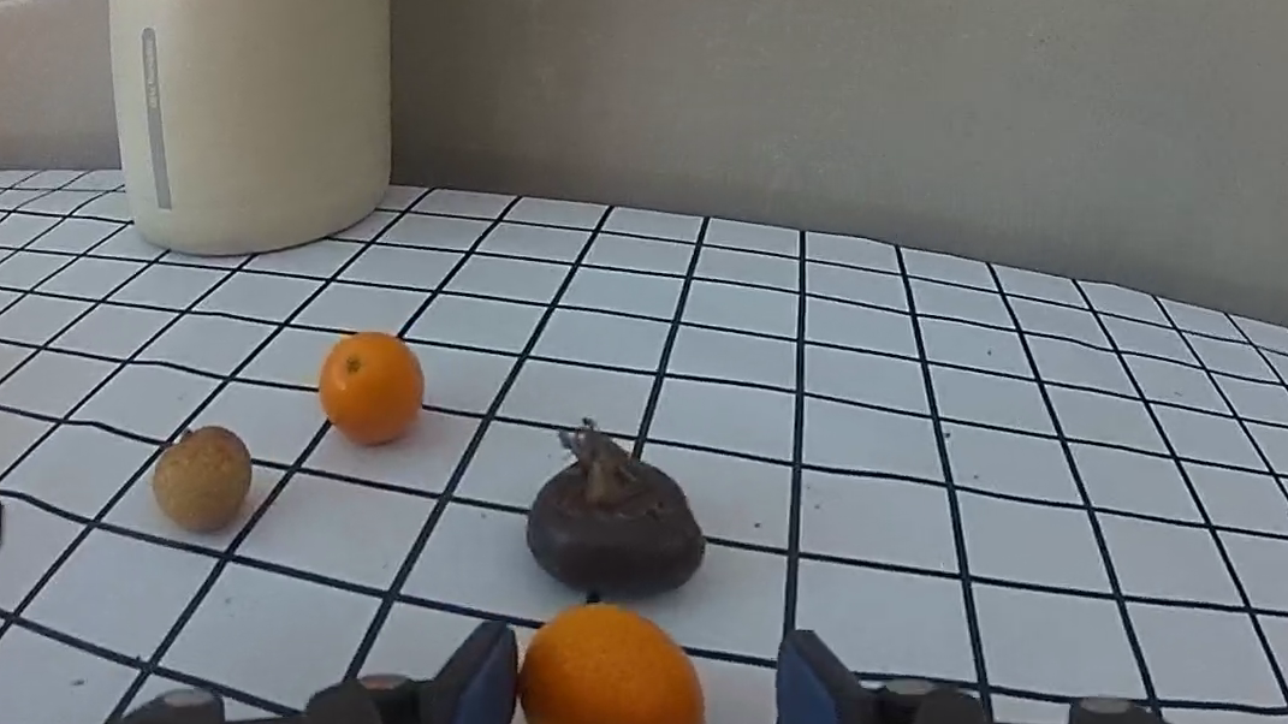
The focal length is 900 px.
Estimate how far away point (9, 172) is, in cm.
46.2
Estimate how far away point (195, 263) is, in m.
0.355
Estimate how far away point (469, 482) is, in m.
0.248
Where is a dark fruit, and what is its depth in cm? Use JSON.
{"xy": [613, 526], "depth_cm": 20.6}
